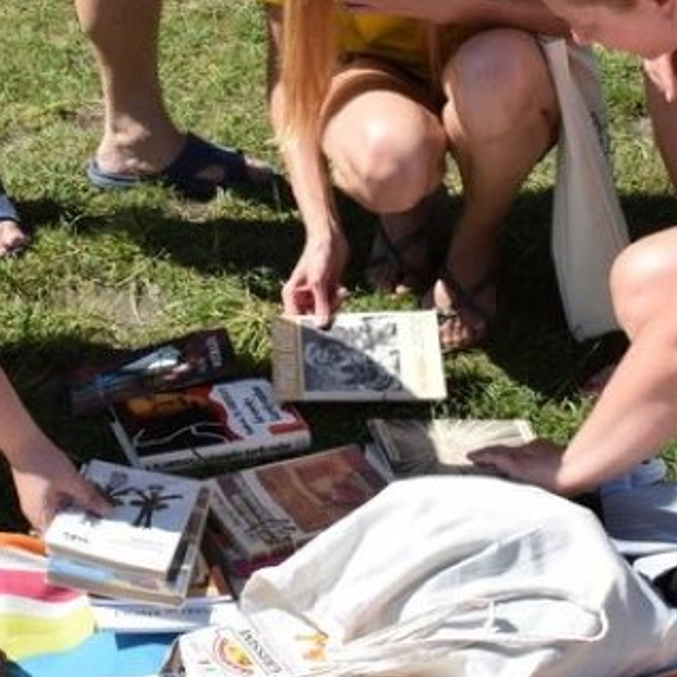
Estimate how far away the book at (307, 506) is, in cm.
281.6
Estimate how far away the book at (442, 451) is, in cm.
304.9
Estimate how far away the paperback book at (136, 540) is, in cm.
255.3
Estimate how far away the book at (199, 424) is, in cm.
308.4
